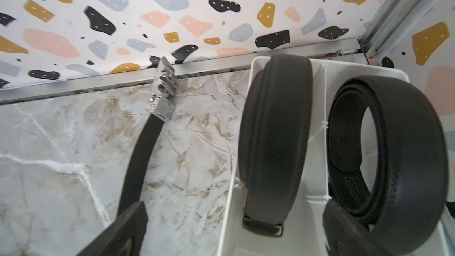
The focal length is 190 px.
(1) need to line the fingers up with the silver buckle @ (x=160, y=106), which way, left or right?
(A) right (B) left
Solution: (B)
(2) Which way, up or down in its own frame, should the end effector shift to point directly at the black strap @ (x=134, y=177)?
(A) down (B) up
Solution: (A)
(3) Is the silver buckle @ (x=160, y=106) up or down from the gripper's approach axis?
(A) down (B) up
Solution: (A)
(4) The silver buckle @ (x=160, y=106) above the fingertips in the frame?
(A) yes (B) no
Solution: (A)
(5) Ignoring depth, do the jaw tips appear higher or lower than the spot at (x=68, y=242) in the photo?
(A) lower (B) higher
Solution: (B)
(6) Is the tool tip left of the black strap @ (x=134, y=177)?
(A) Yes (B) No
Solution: (B)
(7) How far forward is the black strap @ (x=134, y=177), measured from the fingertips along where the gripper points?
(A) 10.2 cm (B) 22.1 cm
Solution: (A)
